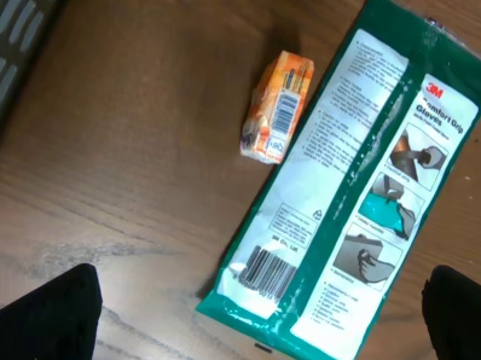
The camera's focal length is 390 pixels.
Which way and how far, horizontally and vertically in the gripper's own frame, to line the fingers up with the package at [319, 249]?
Right by 49 mm and down by 136 mm
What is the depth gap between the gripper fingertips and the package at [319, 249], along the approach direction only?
Approximately 172 mm
